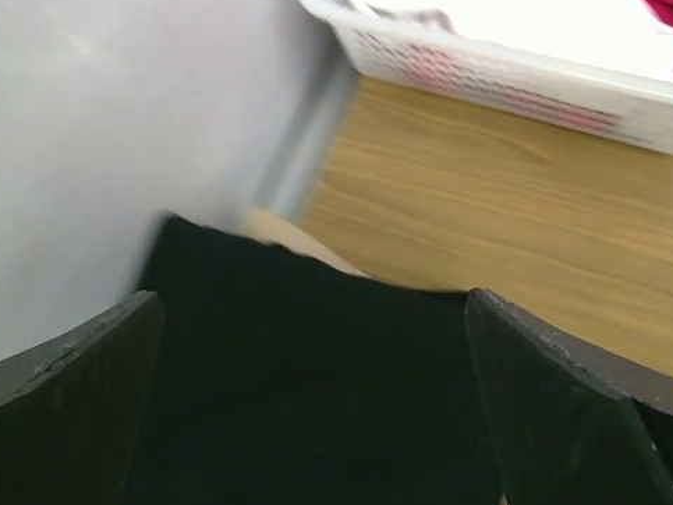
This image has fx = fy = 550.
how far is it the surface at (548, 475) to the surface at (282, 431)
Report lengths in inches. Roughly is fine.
approx. 9in
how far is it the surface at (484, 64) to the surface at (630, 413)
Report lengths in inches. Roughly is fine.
approx. 13in
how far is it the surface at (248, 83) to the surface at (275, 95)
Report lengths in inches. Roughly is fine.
approx. 2in
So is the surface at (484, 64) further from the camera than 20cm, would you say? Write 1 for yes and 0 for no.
1
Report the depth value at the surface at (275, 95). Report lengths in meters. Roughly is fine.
approx. 0.44m
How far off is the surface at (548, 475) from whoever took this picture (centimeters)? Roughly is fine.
approx. 10cm
